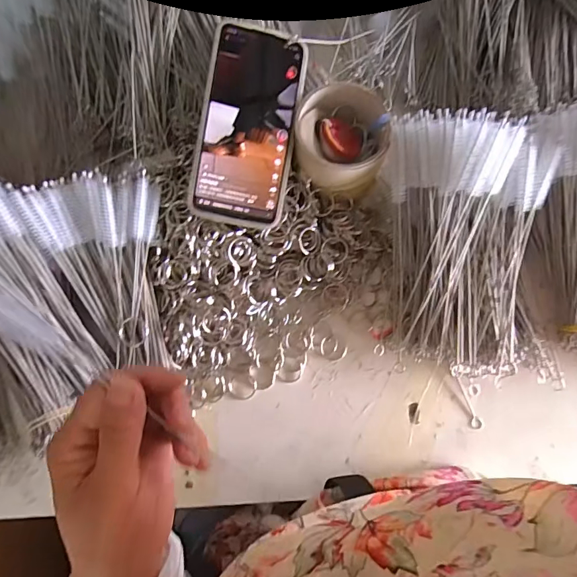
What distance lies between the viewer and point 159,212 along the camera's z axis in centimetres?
36.2

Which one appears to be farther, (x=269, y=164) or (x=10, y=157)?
(x=10, y=157)

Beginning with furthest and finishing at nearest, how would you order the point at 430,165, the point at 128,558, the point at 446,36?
1. the point at 446,36
2. the point at 430,165
3. the point at 128,558

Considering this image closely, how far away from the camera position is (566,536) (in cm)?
19.3

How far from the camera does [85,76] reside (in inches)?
14.92

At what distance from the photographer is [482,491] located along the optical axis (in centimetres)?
23.3

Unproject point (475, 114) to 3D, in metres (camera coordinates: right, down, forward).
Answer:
(0.146, -0.136, 0.322)

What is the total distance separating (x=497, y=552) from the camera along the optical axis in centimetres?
19.1

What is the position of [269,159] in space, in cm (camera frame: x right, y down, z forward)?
(-1.6, -11.0, 35.2)

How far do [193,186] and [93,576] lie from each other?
26.8cm

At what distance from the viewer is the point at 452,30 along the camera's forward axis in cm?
40.4

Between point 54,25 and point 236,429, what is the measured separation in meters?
0.398

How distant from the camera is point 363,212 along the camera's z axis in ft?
1.323

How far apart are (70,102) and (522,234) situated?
0.425m

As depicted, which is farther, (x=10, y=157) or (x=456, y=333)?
(x=10, y=157)

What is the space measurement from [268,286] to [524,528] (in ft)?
0.813

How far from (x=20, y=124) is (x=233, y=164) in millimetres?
244

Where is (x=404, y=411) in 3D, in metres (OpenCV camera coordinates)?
(0.106, 0.112, 0.375)

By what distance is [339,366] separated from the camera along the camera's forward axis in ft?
1.255

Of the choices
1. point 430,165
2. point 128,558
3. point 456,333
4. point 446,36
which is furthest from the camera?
point 446,36

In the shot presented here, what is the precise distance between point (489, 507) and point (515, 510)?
12mm

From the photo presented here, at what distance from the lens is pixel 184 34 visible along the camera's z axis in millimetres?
350
